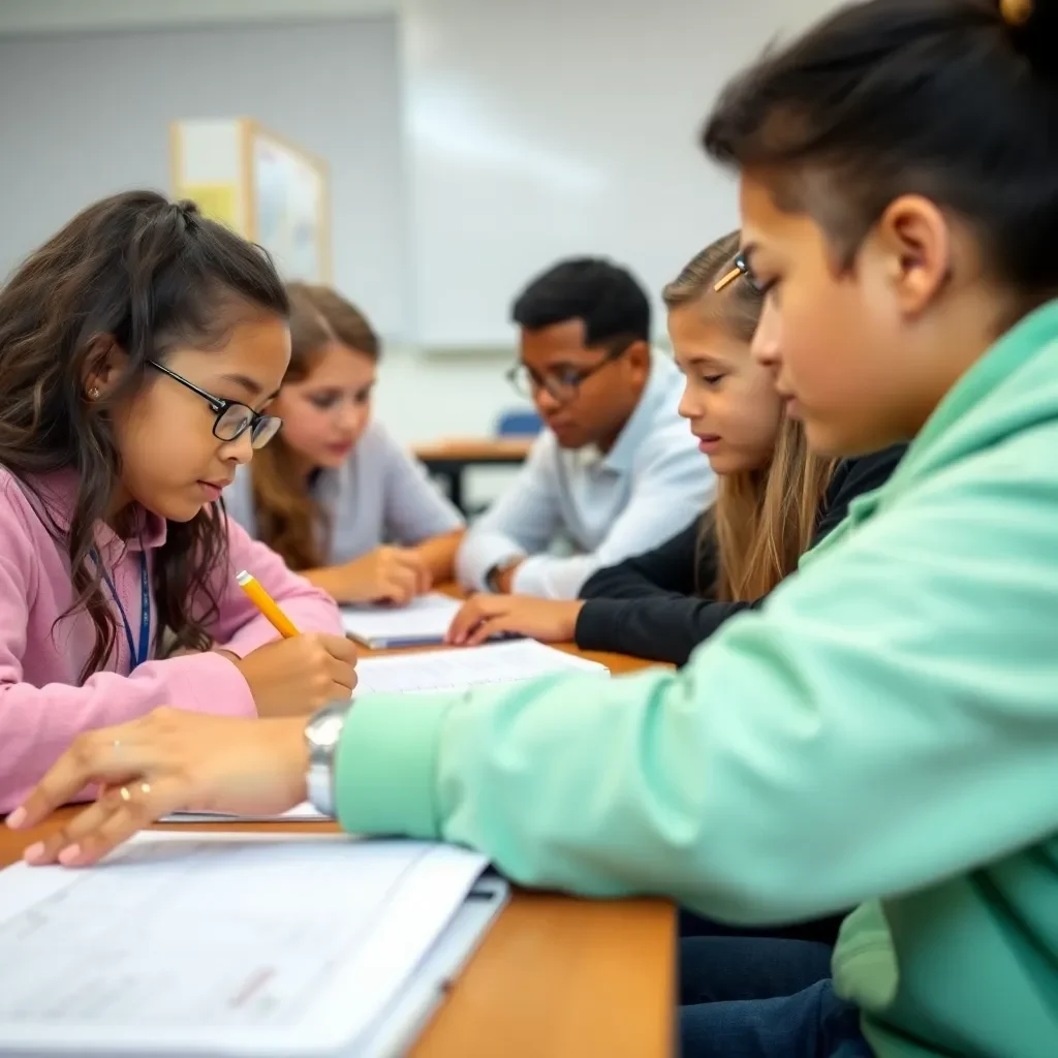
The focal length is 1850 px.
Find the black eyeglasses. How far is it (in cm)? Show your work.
Pixel: (230, 414)
Endpoints: (147, 362), (271, 439)
Size in the image = sqrt((271 - 147)^2 + (439 - 362)^2) = 146 px
Physical size ≈ 13.6 cm
Distance = focal length * physical size / size in the image = 1850 * 13.6 / 146 = 172.3 cm
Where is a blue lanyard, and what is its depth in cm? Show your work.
Pixel: (143, 613)
Endpoints: (139, 553), (141, 664)
Size in the image = sqrt((141 - 139)^2 + (664 - 553)^2) = 111 px
Physical size ≈ 10.9 cm
Distance = focal length * physical size / size in the image = 1850 * 10.9 / 111 = 181.7 cm
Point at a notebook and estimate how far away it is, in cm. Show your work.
Pixel: (468, 666)
Endpoints: (358, 677), (605, 666)
Size in the image = sqrt((605 - 358)^2 + (677 - 666)^2) = 247 px
Physical size ≈ 24.2 cm
Distance = focal length * physical size / size in the image = 1850 * 24.2 / 247 = 181.3 cm
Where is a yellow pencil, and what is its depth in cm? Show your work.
Pixel: (267, 604)
Endpoints: (239, 573), (292, 634)
Size in the image = sqrt((292 - 239)^2 + (634 - 573)^2) = 81 px
Physical size ≈ 7.3 cm
Distance = focal length * physical size / size in the image = 1850 * 7.3 / 81 = 166.7 cm
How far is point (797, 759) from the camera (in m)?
1.114
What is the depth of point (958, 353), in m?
1.221
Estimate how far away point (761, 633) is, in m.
1.147
